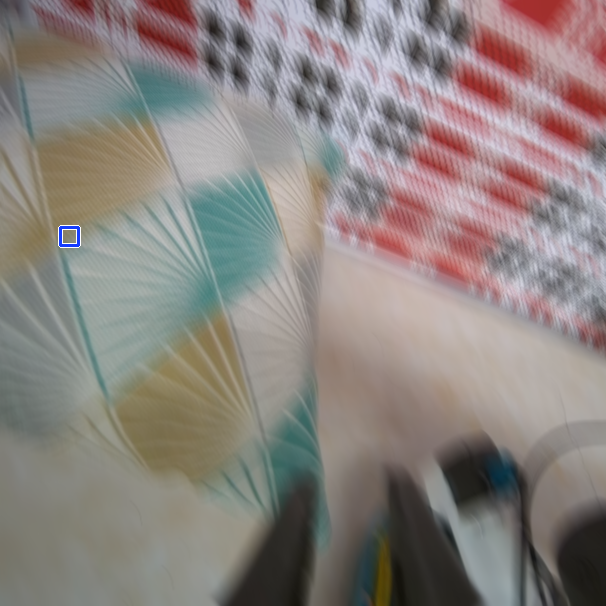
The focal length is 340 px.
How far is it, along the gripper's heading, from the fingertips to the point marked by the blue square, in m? The point marked by the blue square: 0.107 meters.
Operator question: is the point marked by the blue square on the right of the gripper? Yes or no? no
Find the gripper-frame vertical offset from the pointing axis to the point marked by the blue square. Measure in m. That's 0.036 meters up, gripper frame.
